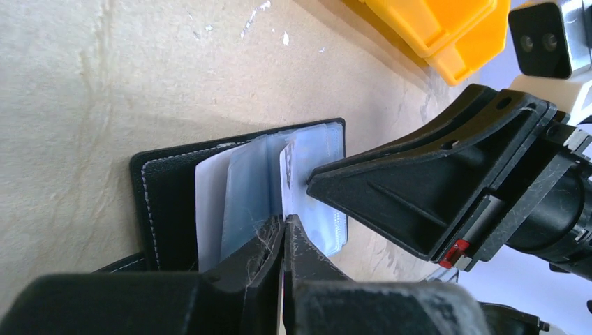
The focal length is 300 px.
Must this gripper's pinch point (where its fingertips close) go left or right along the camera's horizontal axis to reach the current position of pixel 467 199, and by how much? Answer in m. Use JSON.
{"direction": "right", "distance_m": 0.095}

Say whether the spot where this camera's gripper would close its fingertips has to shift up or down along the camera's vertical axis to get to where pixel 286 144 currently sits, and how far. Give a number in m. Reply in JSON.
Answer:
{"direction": "up", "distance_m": 0.040}

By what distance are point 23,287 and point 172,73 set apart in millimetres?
91

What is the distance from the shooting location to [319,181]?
0.575 ft

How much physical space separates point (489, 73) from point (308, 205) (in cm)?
67.7

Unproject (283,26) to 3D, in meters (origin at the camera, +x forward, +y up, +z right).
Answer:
(0.173, 0.084, -0.010)

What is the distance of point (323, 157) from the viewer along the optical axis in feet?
0.678

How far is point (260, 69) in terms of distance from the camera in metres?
0.163

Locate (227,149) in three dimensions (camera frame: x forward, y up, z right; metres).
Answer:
(0.149, 0.010, -0.036)

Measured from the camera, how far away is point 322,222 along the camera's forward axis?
0.681 ft

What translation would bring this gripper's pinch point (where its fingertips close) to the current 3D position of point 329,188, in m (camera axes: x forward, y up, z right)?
(0.028, 0.015, 0.025)

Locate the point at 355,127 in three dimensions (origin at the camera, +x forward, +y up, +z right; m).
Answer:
(0.252, 0.036, 0.046)

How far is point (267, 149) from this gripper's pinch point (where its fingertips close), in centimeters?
3.9

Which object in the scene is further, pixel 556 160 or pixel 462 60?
pixel 462 60

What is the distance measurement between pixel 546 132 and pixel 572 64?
4.2 cm

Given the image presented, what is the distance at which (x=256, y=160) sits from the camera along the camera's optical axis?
0.489 feet

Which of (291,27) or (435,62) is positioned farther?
(435,62)

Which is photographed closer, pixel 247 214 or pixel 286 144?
pixel 247 214

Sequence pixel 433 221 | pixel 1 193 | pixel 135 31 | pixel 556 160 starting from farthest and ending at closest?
pixel 433 221
pixel 556 160
pixel 135 31
pixel 1 193

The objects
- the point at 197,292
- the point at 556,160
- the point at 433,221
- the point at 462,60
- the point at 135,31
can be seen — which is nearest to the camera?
the point at 197,292

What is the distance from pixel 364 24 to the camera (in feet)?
0.801

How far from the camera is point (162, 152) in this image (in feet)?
0.409

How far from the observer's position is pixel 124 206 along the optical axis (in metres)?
0.118

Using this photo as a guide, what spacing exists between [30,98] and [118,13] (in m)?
0.042

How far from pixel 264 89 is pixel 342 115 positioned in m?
0.085

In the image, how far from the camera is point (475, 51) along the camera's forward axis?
0.350 metres

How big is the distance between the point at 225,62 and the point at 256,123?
0.036 metres
